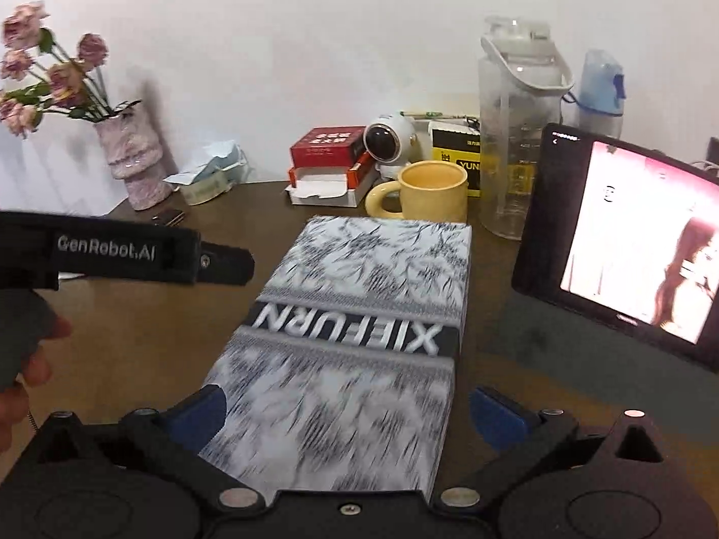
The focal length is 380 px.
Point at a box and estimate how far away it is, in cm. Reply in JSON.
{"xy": [327, 147], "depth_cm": 54.2}
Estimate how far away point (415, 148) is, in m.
0.56
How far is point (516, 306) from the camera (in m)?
0.38
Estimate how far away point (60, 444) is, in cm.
6.3
